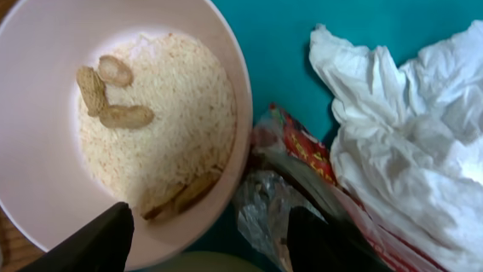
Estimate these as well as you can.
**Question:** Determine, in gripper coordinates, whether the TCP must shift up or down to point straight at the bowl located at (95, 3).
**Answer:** up

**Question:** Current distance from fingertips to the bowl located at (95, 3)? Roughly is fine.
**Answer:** 0.11m

